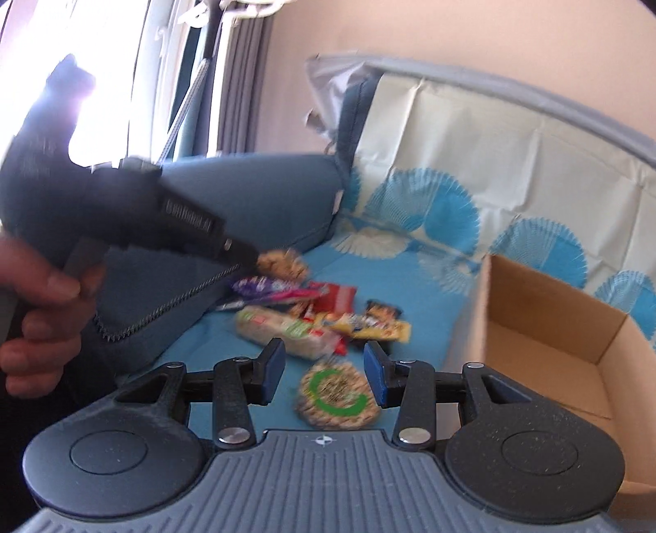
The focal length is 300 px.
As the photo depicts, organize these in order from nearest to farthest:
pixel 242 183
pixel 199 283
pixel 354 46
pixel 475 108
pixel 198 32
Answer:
pixel 199 283, pixel 242 183, pixel 475 108, pixel 198 32, pixel 354 46

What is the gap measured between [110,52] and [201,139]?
1.787 ft

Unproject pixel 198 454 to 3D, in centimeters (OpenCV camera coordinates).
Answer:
(-2.4, 3.5, 4.9)

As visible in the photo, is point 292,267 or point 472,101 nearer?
point 292,267

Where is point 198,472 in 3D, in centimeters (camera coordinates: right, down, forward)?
(-2.3, 3.7, 4.4)

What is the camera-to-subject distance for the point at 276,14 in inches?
31.65

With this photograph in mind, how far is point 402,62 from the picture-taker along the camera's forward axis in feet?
1.996

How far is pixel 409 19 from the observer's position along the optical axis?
64.4 centimetres

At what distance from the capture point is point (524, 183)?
1.777 ft

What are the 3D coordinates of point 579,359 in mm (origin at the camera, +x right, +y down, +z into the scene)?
(409, 136, 347)

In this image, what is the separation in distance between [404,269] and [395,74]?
1.578 ft

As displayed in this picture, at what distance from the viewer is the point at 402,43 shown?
68.8 cm

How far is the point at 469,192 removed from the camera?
23.69 inches

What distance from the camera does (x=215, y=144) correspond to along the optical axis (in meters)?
0.773

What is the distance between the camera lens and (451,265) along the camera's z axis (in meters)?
0.622

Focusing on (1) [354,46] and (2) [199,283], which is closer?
(2) [199,283]

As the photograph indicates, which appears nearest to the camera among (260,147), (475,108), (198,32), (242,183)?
(242,183)

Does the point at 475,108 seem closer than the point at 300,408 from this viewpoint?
No

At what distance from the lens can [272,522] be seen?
0.114ft

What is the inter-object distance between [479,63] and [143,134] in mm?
1121

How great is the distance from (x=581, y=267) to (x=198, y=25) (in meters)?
1.192

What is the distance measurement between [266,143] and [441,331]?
89.2cm

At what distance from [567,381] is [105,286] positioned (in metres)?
0.562
